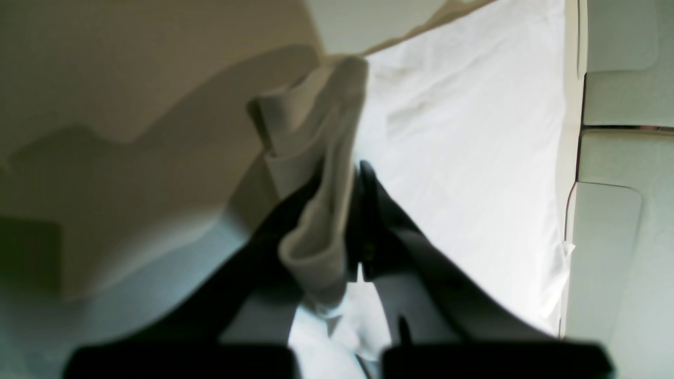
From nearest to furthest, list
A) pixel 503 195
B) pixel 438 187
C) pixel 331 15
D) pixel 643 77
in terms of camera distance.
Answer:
pixel 331 15 → pixel 438 187 → pixel 503 195 → pixel 643 77

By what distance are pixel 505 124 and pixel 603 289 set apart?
538 mm

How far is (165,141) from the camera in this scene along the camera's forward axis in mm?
96

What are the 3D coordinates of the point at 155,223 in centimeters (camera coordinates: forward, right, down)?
(9.8, -6.4, 1.1)

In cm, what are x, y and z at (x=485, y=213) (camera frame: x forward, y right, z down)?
(26.1, 13.1, 2.0)

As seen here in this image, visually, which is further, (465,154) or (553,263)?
(553,263)

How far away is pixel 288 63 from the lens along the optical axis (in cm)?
11.7

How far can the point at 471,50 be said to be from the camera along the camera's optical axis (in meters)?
0.202

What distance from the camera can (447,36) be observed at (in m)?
0.182

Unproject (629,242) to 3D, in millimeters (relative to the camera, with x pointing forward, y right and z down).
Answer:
(497, 506, 88)

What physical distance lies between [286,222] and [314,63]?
0.242 ft

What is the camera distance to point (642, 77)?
40.6cm

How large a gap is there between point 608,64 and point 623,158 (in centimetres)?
15.3

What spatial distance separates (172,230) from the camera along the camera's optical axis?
102 millimetres

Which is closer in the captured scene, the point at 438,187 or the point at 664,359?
the point at 438,187

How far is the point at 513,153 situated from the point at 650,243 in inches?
16.65

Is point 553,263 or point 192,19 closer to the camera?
point 192,19

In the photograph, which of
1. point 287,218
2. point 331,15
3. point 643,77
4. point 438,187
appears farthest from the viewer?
point 643,77

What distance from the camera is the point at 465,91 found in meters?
0.206

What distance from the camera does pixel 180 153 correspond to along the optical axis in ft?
0.329

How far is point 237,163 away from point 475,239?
0.220 metres

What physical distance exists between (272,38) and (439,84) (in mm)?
116

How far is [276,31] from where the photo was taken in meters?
0.113
